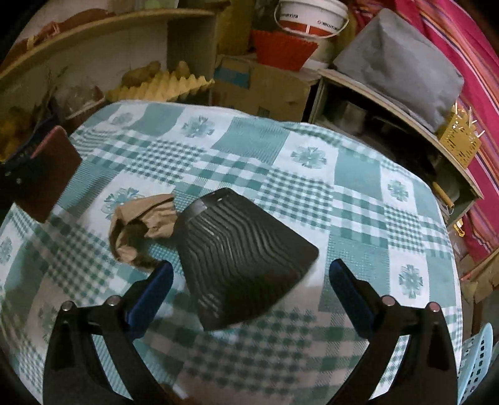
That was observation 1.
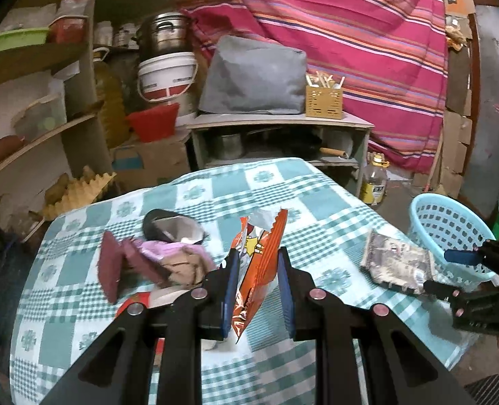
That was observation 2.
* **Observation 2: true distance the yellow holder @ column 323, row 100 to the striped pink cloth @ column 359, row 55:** 547 mm
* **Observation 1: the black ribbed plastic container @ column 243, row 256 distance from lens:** 102 mm
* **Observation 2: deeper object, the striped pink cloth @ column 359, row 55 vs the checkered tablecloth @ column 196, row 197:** the striped pink cloth
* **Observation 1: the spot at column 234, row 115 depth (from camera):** 263 mm
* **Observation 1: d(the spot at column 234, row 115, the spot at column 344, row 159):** 175 mm
